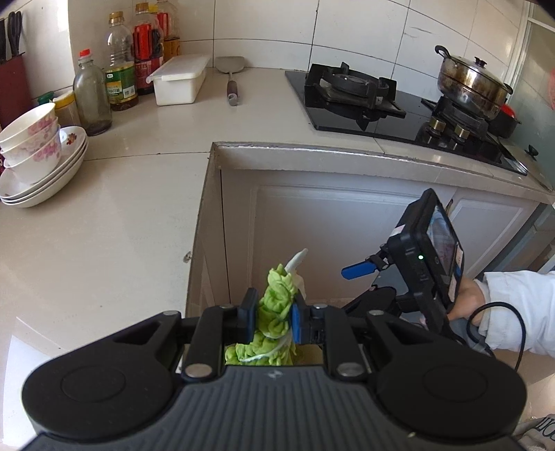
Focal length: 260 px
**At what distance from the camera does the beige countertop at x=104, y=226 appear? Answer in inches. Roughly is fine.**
approximately 10 in

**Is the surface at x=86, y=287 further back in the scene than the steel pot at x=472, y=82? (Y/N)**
N

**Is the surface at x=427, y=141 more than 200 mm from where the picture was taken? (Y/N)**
Y

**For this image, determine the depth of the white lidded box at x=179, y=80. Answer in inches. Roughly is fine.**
approximately 17 in

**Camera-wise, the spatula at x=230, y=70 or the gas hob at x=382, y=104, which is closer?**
the gas hob

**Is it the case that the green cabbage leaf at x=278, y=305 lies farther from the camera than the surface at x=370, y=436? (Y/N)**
Y

